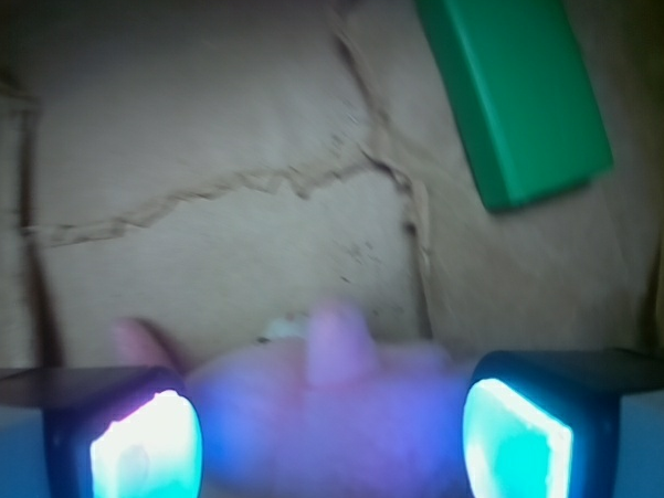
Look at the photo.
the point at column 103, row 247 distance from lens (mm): 99
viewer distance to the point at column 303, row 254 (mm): 102
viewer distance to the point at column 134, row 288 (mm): 99
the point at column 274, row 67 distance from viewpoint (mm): 104
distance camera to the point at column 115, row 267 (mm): 99
